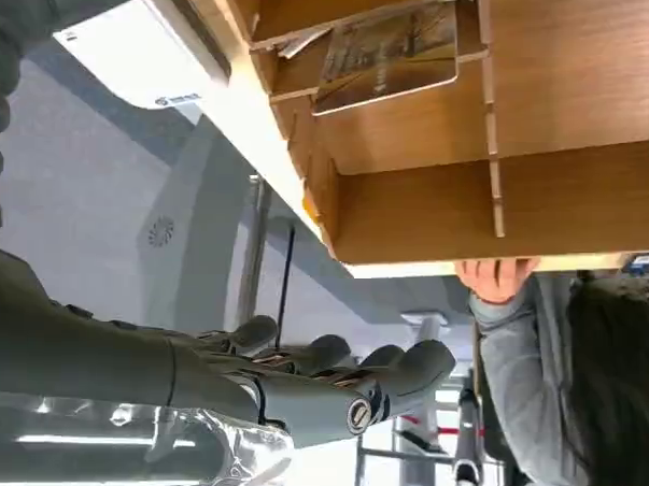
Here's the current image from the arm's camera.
> How far does the camera sit from the card at pixel (388, 57)? Answer in mm. Answer in a sentence.
The card at pixel (388, 57) sits 182 mm from the camera.
> i need the depth for the tray at pixel (542, 189)
Answer in mm. Answer in a sentence.
The z-distance from the camera to the tray at pixel (542, 189) is 256 mm.
> What depth does the camera see point (102, 166) at? Answer in mm. Answer in a sentence.
The camera sees point (102, 166) at a depth of 1967 mm.
